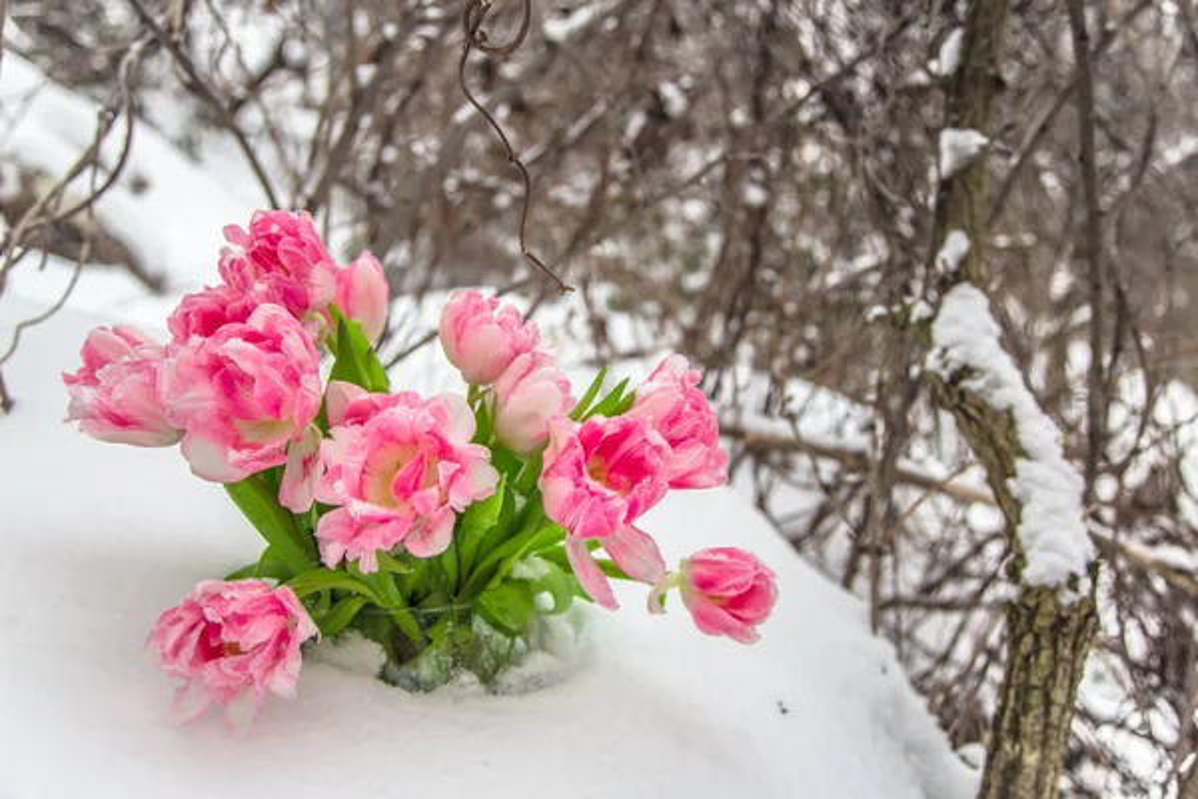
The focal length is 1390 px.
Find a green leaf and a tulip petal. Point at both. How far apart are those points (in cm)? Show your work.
Green leaf: pixel (274, 524), depth ≈ 73.2 cm
Tulip petal: pixel (590, 574), depth ≈ 71.8 cm
Gap across the image ≈ 16.8 cm
Depth gap = 73.2 - 71.8 = 1.4 cm
Straight-line distance = √(gap across the image² + depth gap²) = √(16.8² + 1.4²) = 16.9 cm
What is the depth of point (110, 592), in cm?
73.6
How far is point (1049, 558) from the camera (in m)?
0.88
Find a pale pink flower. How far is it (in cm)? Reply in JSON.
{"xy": [605, 496], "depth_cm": 66.8}
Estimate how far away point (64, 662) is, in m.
0.68
